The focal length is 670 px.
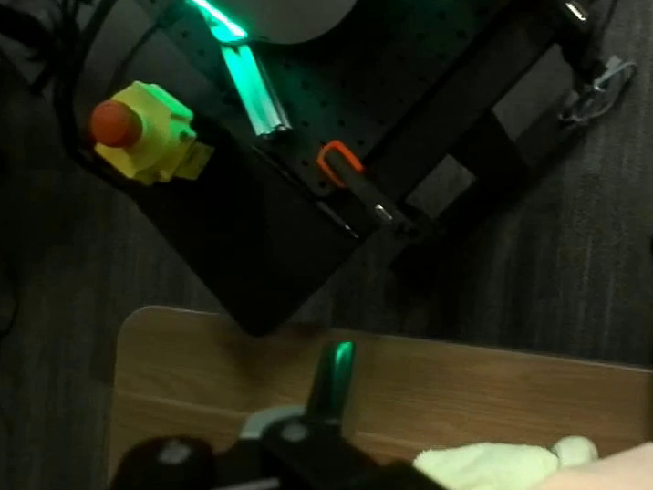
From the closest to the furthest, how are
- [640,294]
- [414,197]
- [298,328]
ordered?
1. [298,328]
2. [640,294]
3. [414,197]

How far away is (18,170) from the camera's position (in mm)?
1825

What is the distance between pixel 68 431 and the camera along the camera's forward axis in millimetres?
1745

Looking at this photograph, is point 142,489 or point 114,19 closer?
point 142,489

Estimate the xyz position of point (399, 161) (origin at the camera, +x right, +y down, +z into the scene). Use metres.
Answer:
(0.065, -0.074, 0.592)

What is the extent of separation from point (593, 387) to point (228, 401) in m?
0.40

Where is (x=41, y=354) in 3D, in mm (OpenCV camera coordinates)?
(-710, 279, 1785)

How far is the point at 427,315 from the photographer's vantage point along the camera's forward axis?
1.40 m

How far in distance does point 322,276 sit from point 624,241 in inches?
34.20

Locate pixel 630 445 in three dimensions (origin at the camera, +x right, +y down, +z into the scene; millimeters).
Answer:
(291, 192, 603)

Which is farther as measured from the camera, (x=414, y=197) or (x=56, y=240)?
(x=56, y=240)

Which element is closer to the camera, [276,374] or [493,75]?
[493,75]

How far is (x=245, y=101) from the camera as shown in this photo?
0.61 m

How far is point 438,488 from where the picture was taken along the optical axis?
9.0 cm

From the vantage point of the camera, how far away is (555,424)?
632 millimetres

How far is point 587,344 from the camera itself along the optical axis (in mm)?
1280

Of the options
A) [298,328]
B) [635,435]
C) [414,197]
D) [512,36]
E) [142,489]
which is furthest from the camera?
[414,197]

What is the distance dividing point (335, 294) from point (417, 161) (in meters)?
0.91

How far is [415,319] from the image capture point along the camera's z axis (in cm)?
141.2

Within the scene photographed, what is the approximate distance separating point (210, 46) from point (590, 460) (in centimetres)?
48.7

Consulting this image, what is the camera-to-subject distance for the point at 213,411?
30.35 inches

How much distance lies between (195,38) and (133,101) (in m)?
0.09

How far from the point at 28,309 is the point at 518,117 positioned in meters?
1.30
